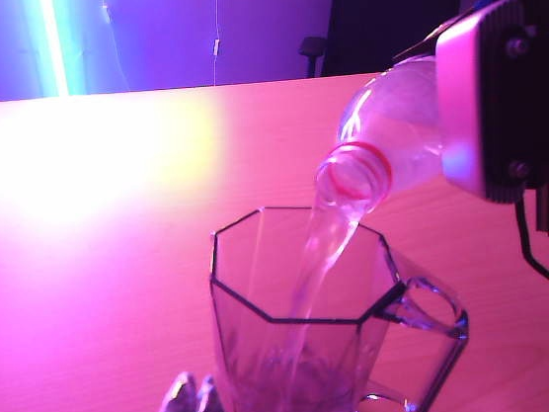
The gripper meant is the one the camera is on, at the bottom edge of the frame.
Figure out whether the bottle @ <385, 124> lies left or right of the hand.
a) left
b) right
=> b)
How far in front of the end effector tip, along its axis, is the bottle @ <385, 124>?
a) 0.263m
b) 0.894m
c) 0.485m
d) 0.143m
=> d)
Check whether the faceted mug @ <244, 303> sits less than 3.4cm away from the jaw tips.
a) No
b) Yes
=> a)
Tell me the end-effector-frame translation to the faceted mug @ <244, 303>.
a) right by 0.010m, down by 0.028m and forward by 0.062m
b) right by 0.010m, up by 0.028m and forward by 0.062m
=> a)
